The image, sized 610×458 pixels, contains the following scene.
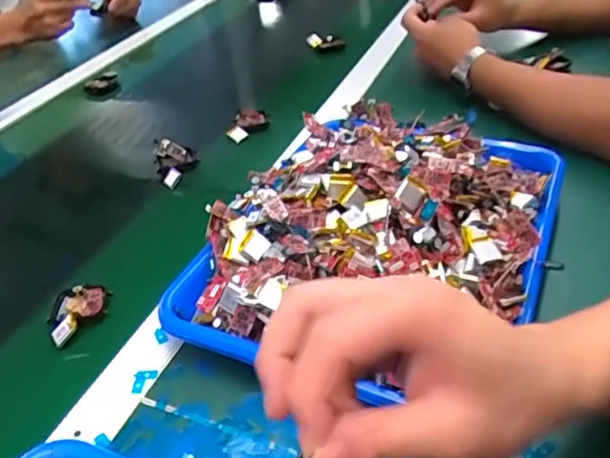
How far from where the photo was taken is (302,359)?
20.4 centimetres

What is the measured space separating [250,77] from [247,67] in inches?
2.01

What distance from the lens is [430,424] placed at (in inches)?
8.32

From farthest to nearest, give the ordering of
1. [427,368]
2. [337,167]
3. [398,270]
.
[337,167]
[398,270]
[427,368]

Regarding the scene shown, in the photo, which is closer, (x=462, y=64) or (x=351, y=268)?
(x=351, y=268)

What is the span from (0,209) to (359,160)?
46.5 cm

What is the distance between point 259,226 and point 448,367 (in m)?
0.257

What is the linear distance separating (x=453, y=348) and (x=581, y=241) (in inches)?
20.78

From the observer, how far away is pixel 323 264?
39.1 centimetres

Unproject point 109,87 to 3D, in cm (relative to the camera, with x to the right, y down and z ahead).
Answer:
(-28.7, -20.7, 82.4)

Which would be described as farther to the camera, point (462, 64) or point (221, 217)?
point (462, 64)

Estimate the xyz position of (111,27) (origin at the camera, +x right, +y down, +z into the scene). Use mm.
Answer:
(-367, -382, 1068)

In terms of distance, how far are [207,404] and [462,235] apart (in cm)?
21.6

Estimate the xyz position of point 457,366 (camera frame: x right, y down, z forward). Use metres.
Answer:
(0.057, 0.052, 0.214)

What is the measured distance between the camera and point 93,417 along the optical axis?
378 millimetres

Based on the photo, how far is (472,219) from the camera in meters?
0.421

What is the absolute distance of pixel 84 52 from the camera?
3.515 feet

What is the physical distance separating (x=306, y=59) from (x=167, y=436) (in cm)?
96.0

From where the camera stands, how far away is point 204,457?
0.350 m

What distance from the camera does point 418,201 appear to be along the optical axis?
0.416 meters

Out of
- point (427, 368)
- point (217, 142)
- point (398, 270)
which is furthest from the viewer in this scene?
point (217, 142)

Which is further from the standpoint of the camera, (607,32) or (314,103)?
(314,103)

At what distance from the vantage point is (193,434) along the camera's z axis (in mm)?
364
